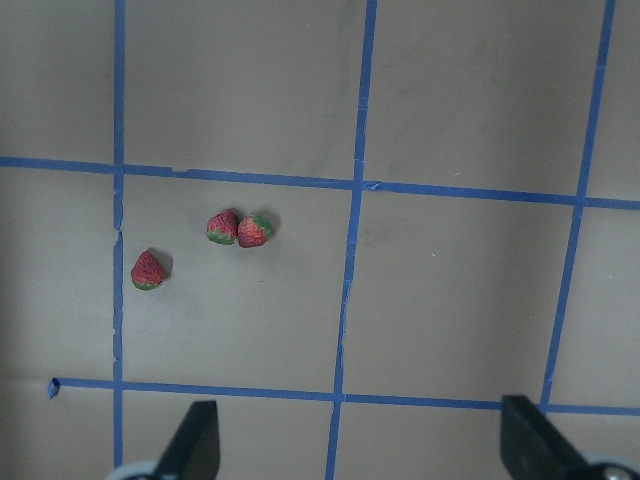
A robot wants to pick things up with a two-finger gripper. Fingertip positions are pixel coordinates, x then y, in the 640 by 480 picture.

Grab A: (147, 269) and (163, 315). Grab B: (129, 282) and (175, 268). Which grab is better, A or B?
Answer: B

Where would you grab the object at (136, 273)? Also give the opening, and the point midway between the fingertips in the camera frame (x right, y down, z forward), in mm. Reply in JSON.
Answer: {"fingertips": [[126, 273], [173, 265]], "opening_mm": 49, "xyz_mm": [-177, 29, 480]}

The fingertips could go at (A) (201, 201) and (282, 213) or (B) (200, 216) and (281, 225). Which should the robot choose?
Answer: B

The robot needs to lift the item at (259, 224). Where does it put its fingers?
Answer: [[237, 255], [242, 203]]

